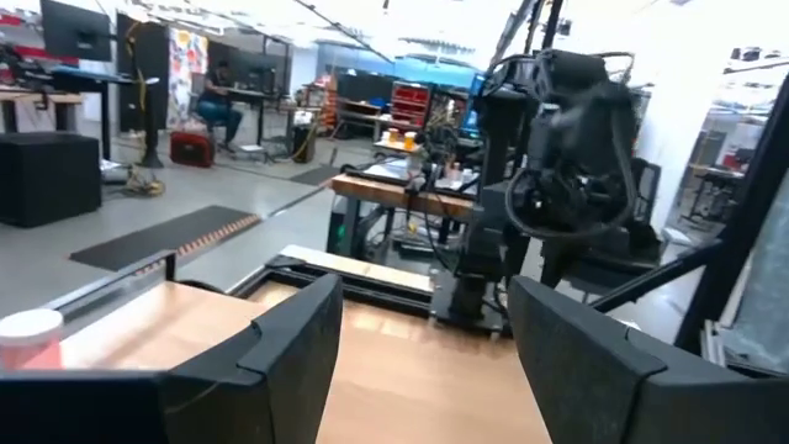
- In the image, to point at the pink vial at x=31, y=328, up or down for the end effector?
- Down, in the camera frame.
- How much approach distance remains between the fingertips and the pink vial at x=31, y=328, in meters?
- 0.080 meters forward.
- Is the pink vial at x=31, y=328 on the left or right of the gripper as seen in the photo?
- Should be left.
